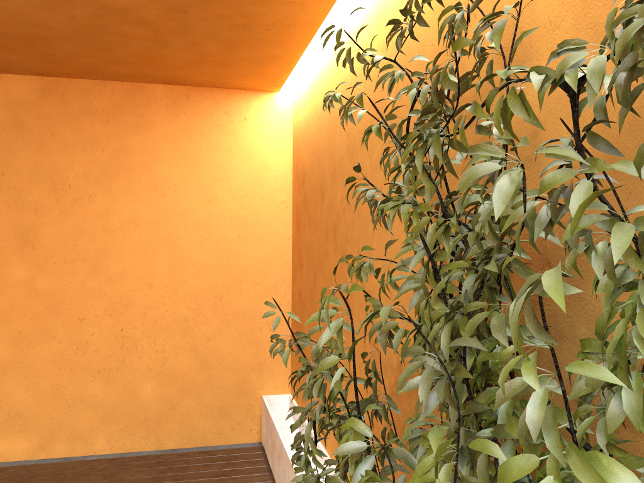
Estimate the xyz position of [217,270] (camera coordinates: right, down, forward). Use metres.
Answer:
(-0.87, 0.25, 4.68)

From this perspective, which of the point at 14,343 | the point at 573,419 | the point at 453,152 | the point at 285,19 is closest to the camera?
the point at 573,419

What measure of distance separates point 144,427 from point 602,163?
14.8 feet

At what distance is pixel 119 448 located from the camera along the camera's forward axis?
4.52 m

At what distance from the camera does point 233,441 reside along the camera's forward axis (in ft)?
15.5

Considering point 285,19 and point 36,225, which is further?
point 36,225

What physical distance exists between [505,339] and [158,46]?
339cm

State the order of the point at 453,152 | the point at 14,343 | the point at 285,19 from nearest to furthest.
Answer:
1. the point at 453,152
2. the point at 285,19
3. the point at 14,343

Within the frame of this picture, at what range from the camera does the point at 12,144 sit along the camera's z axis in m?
4.31

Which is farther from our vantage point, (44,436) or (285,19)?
(44,436)

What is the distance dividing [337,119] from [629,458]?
2794 millimetres

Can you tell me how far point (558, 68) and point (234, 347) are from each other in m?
4.18

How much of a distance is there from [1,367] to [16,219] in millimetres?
1153

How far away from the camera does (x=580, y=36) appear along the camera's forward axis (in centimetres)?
125

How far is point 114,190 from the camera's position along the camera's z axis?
4.48 m

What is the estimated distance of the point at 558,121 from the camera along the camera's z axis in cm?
133

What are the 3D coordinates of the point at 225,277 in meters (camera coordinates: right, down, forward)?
(-0.81, 0.30, 4.69)

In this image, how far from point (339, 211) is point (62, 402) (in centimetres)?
284

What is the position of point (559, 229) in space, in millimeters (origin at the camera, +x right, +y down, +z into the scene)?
(563, -28, 1323)

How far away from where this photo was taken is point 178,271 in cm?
461

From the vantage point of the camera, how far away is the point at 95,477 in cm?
404

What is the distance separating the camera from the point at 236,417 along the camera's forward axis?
4.74 meters

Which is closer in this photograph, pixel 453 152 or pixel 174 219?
pixel 453 152
